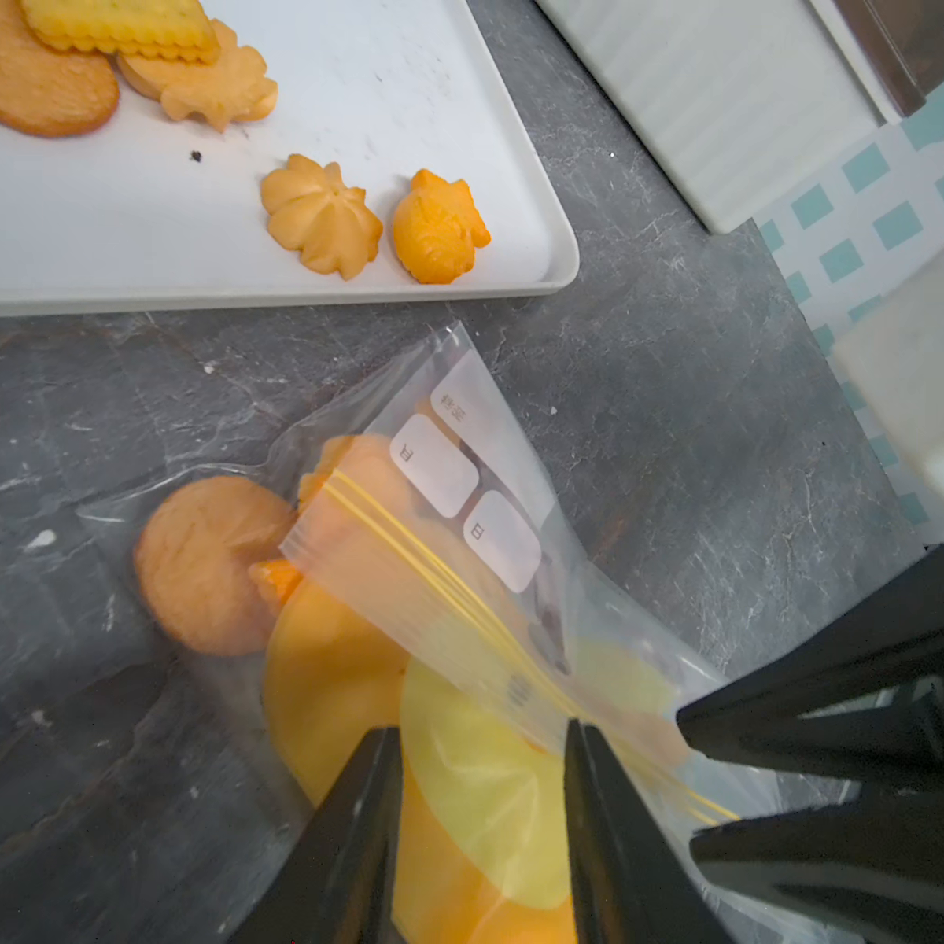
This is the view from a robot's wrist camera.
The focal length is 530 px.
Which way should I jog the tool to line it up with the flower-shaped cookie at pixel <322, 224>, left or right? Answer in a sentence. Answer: Aligning the TCP with the flower-shaped cookie at pixel <322, 224> requires a shift to the left.
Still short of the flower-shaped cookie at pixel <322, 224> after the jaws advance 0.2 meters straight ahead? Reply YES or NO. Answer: NO
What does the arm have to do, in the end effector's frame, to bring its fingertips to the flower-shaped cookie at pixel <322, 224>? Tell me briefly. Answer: Go 0.053 meters left, 0.073 meters up and 0.130 meters forward.
